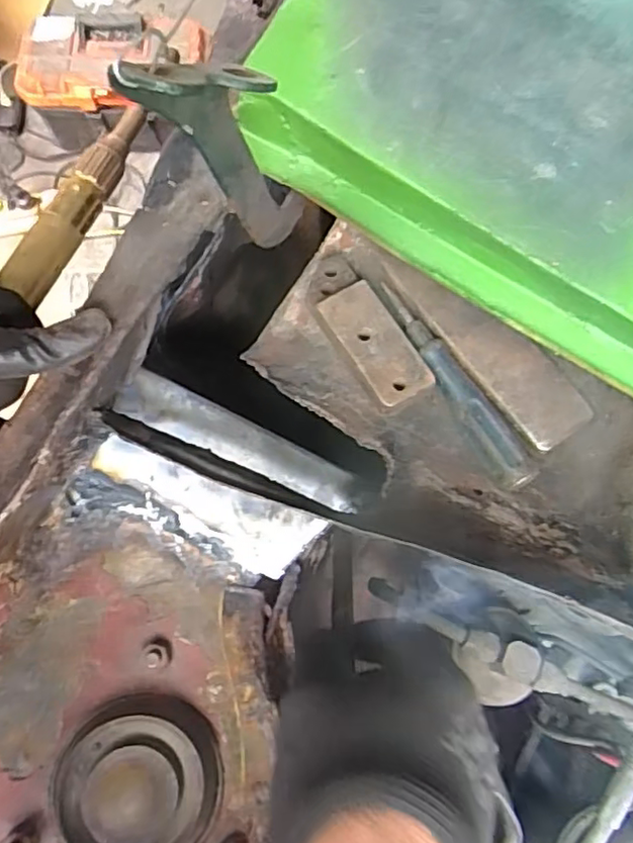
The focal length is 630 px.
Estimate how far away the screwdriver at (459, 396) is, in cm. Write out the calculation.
Opposite edges: (378, 289), (530, 481)
Real span across the view: about 15.4 cm
Span in pixels = sqrt((530 - 378)^2 + (481 - 289)^2) = 245 px
Depth = focal length * real span / span in pixels = 630 * 15.4 / 245 = 39.6 cm
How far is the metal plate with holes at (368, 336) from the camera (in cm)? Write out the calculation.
Opposite edges: (336, 293), (413, 398)
Real span across the view: about 8.3 cm
Span in pixels = sqrt((413 - 336)^2 + (398 - 293)^2) = 130 px
Depth = focal length * real span / span in pixels = 630 * 8.3 / 130 = 40.2 cm
